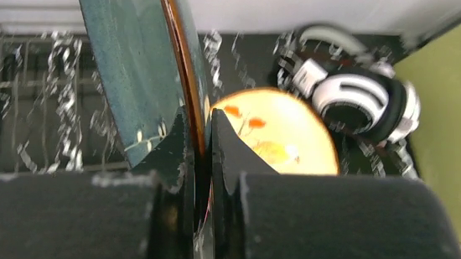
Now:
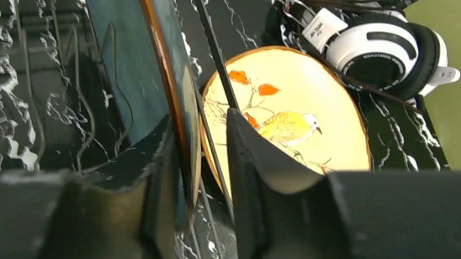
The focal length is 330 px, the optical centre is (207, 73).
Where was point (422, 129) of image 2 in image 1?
[405, 171]
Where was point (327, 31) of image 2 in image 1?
[309, 80]
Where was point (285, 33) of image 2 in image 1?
[281, 79]
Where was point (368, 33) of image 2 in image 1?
[341, 84]
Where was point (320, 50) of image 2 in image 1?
[306, 95]
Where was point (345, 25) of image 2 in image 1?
[324, 76]
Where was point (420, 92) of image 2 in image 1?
[388, 138]
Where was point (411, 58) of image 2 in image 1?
[379, 107]
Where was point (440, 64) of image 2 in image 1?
[405, 115]
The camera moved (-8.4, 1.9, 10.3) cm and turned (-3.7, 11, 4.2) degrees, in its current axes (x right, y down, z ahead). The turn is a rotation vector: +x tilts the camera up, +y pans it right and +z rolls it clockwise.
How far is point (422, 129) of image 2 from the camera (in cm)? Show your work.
Same point in image 1: (405, 171)
Lens distortion: small
With the camera's turn undone = (405, 171) rotated by (3.7, -11, -4.2) degrees = (330, 130)
Shift in x = 330 − 422 = -92 px
Pixels from centre = 330 − 207 = 123 px
Depth = (focal length × move right − pixels from centre × move ahead) / shift = (330 × (-8.4) − 123 × 10.3) / (-92) = (-2772 − 1266.9) / (-92) = -4038.9 / (-92) = 43.9 cm
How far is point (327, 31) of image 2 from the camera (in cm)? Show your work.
Same point in image 1: (309, 80)
Lens distortion: small
With the camera's turn undone = (309, 80) rotated by (3.7, -11, -4.2) degrees = (242, 54)
Shift in x = 242 − 327 = -85 px
Pixels from centre = 242 − 207 = 35 px
Depth = (focal length × move right − pixels from centre × move ahead) / shift = (330 × (-8.4) − 35 × 10.3) / (-85) = (-2772 − 360.5) / (-85) = -3132.5 / (-85) = 36.9 cm
